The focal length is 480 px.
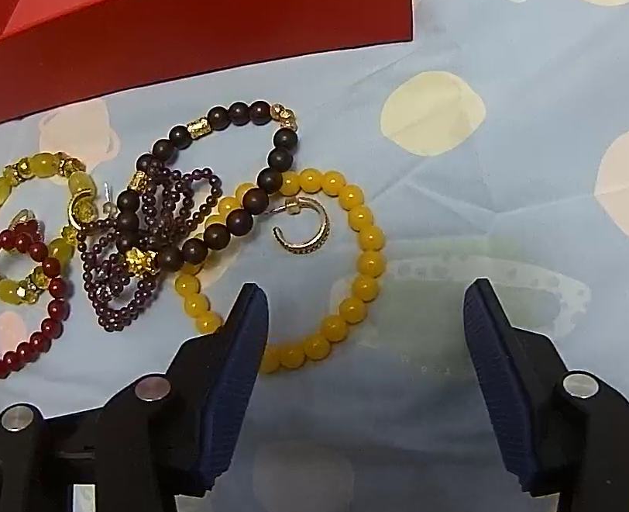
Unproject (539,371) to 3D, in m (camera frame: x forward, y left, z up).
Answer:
(0.084, -0.042, -0.024)

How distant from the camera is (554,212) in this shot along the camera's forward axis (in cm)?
13.1

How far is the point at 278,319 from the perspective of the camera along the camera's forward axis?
0.468ft

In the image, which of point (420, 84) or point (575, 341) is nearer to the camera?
point (575, 341)

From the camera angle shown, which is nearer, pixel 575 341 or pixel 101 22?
pixel 575 341

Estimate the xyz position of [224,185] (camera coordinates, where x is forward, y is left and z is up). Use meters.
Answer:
(0.160, 0.031, 0.023)

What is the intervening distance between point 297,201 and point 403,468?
3.38 inches

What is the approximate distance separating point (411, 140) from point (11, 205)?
0.566 ft

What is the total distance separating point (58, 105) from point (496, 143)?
0.185m

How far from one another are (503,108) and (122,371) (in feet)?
0.504

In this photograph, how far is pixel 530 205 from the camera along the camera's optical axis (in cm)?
13.3

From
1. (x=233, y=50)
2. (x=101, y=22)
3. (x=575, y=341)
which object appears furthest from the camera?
(x=233, y=50)

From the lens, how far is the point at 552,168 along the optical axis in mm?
134

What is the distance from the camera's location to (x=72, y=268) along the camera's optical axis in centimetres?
16.5

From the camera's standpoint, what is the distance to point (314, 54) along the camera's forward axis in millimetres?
166

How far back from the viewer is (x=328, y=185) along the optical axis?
14.7 cm

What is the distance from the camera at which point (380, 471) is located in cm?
12.3

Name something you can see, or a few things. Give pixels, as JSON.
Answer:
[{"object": "purple bead strand", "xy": [117, 275]}, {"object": "amber bead bracelet", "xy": [356, 315]}, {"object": "gold hoop earring", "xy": [304, 233]}, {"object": "dark brown bead bracelet", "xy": [241, 113]}]
